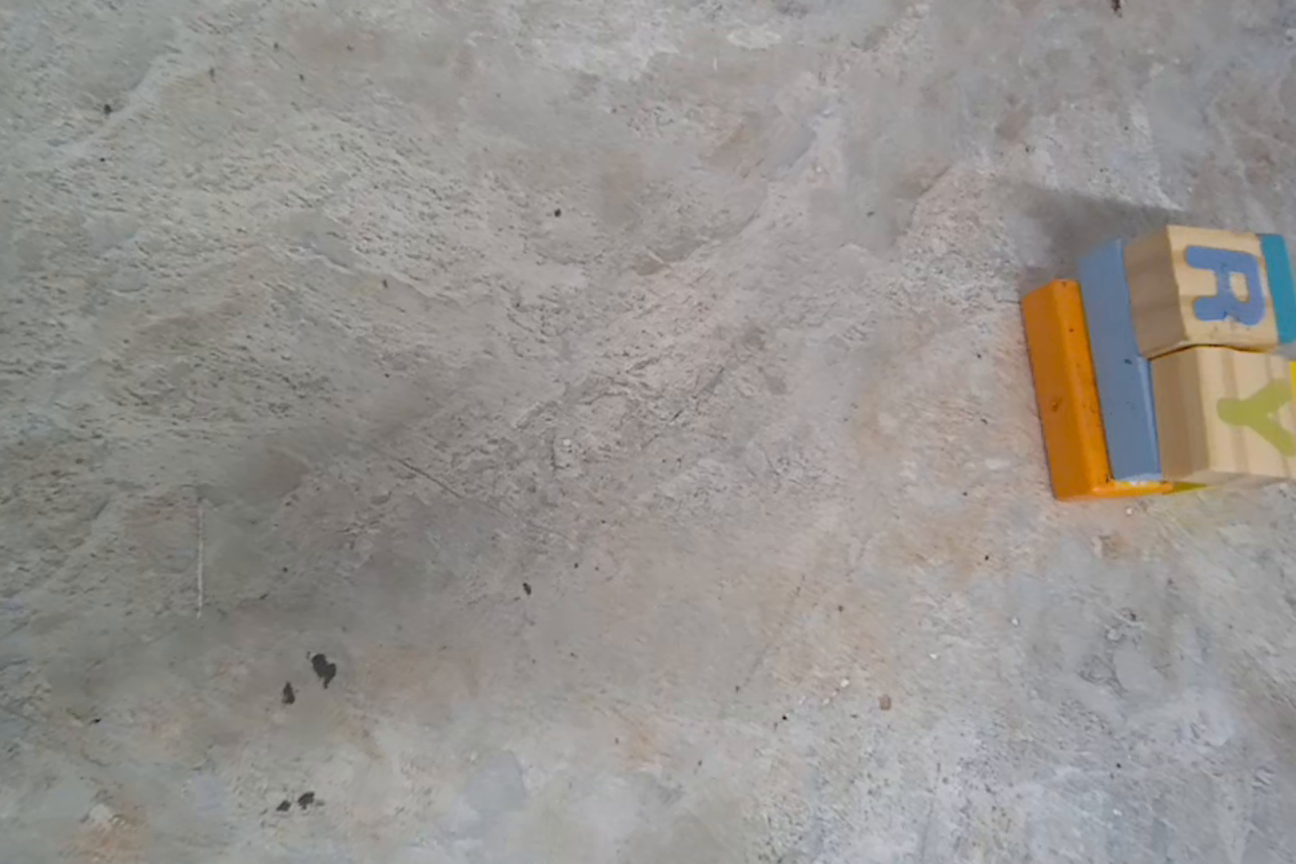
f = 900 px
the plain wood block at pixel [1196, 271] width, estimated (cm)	3
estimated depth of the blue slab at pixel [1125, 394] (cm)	24
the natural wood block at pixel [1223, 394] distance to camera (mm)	222
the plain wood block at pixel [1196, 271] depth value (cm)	23
